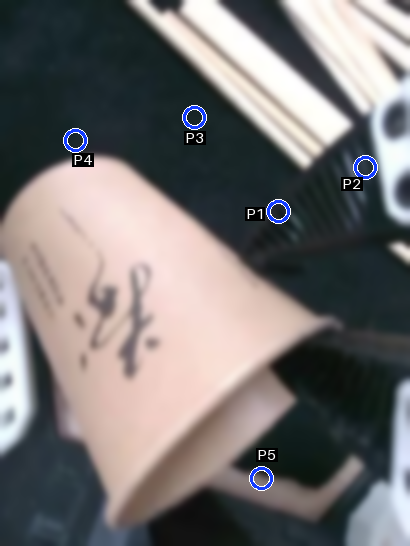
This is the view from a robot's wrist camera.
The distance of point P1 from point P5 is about 0.11 metres.
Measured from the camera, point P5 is 0.17 metres away.
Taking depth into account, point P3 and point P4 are 0.05 metres apart.
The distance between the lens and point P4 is 0.18 metres.
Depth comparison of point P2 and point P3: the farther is point P3.
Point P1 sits 0.11 metres from the camera.
